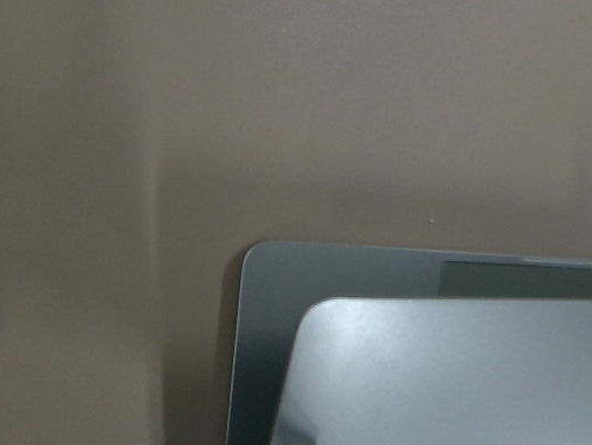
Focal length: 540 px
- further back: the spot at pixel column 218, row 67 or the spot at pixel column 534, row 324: the spot at pixel column 534, row 324
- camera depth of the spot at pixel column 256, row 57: 19 cm
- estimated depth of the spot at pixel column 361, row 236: 22 cm
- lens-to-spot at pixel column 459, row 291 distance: 23 cm
